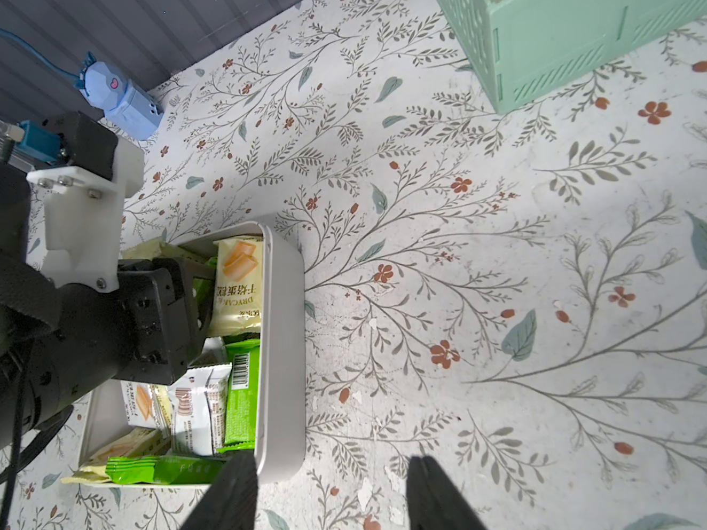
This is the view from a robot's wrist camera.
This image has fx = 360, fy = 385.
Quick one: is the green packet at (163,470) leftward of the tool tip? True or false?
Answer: true
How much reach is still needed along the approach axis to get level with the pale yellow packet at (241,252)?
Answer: ~20.6 cm
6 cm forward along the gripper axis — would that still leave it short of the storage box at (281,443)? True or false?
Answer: true
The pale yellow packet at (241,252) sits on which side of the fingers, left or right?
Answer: left
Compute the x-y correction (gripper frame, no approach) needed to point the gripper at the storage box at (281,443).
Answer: left 3.8 cm / down 12.4 cm
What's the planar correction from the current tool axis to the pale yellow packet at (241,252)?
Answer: left 7.8 cm / down 3.2 cm
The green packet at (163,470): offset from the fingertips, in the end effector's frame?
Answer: left 11.7 cm / down 13.5 cm / forward 9.8 cm
